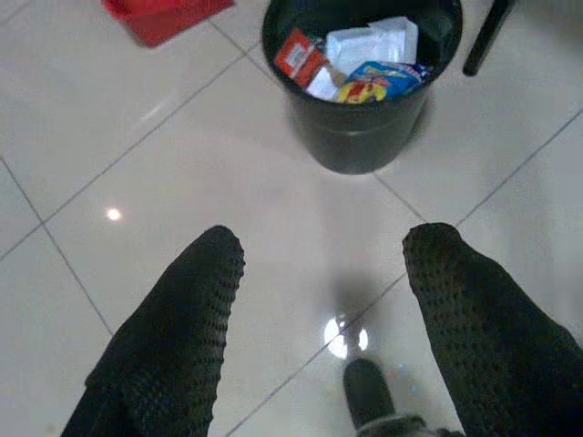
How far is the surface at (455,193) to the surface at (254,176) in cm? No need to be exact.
38 cm
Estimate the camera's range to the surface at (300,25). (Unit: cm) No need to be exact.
56 cm
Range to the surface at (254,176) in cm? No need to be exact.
73 cm
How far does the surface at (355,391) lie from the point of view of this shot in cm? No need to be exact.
59 cm
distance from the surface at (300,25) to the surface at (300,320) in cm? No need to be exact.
48 cm
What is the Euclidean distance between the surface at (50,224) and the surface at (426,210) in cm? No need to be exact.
77 cm
